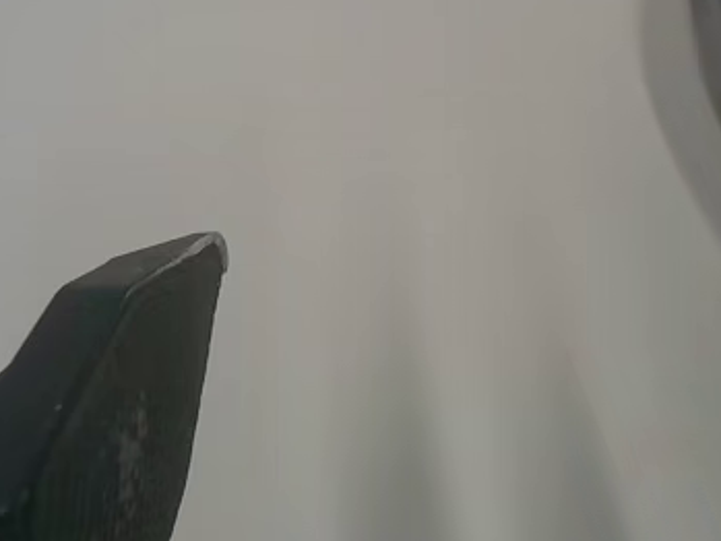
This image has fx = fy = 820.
Query: Camera-to-spot at (494, 58) range? In cm, please. Answer in a sentence.
Result: Measured from the camera, the spot at (494, 58) is 20.3 cm away.
Query: I want the depth gap: how far behind the spot at (480, 343) is the spot at (366, 27)? In cm, please. Answer in a sentence.
Result: The extra depth of the spot at (366, 27) over the spot at (480, 343) is 5.1 cm.
Query: Which is the far one, the spot at (284, 178) or the spot at (395, 420)? Answer in a sentence.
Result: As for the spot at (284, 178) and the spot at (395, 420), the farther away is the spot at (284, 178).
Query: Depth to the spot at (684, 205), please. In cm, please. Answer in a sentence.
Result: Along the camera's viewing axis, the spot at (684, 205) is 17.3 cm out.
Query: How far from the camera would you say the spot at (653, 327) is? In cm, please. Answer in a sentence.
Result: The camera is separated from the spot at (653, 327) by 16.0 cm.
Query: Determine the distance from the spot at (284, 178) to the spot at (653, 327). In cm, please. Reply in plain English.
Result: Straight-line distance, the spot at (284, 178) to the spot at (653, 327): 9.1 cm.
Query: What's the 3D distance the spot at (366, 27) to the spot at (684, 205)? In cm, please. Answer in a sentence.
Result: The Euclidean distance from the spot at (366, 27) to the spot at (684, 205) measures 9.7 cm.
Query: What is the direct line distance between the spot at (494, 58) and the spot at (395, 420)? In cm, please. Answer in a sentence.
Result: From the spot at (494, 58) to the spot at (395, 420) it is 9.7 cm.
